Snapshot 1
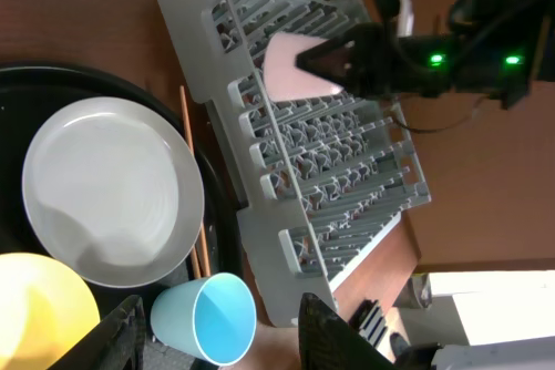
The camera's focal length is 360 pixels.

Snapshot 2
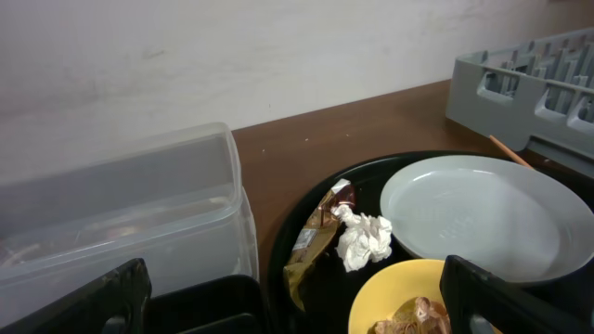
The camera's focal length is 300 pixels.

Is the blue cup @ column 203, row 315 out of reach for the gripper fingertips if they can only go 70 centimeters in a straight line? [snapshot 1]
no
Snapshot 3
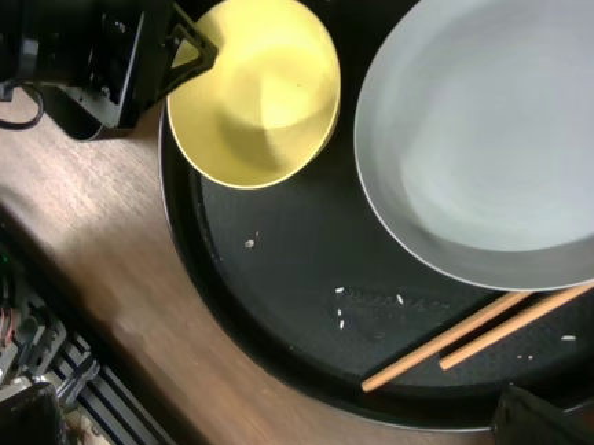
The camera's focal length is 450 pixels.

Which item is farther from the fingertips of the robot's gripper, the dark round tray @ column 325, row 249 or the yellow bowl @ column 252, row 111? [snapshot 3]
the yellow bowl
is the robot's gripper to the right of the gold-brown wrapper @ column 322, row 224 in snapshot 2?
no
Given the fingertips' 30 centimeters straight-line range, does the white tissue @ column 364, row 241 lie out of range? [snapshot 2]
no
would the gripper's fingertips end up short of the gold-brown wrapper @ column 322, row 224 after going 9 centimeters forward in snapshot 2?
yes
